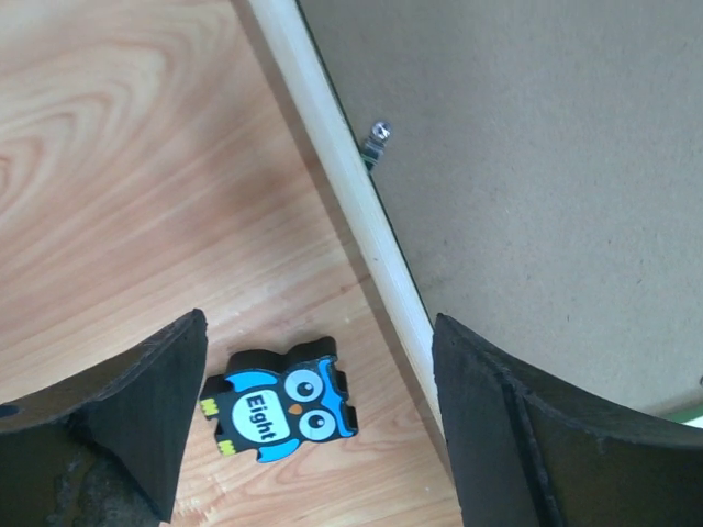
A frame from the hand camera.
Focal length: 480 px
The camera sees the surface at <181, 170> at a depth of 20 cm.
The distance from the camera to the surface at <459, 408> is 12 cm.
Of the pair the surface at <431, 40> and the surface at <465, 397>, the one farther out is the surface at <431, 40>.
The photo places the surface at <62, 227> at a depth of 21 cm.
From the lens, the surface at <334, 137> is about 19 cm away.
